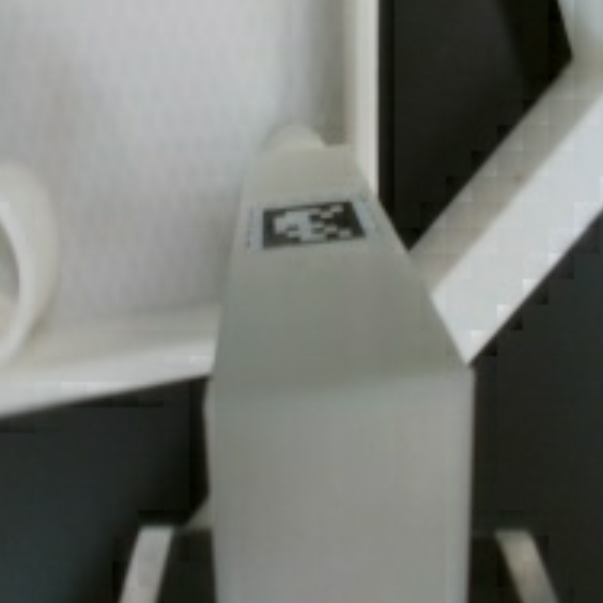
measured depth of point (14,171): 18 cm
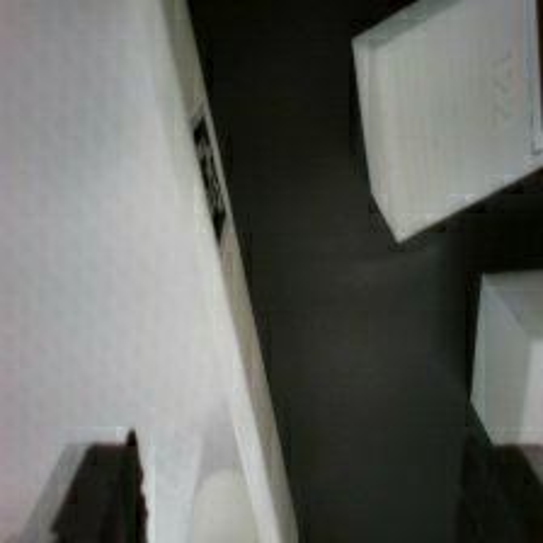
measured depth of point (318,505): 16 cm
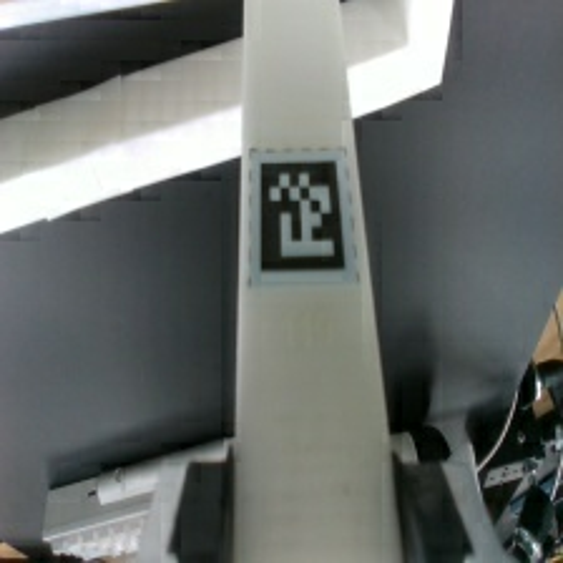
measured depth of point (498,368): 47 cm
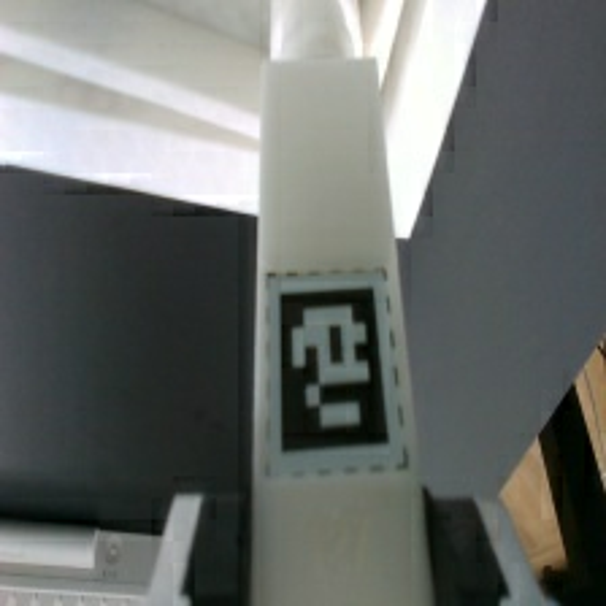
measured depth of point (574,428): 84 cm
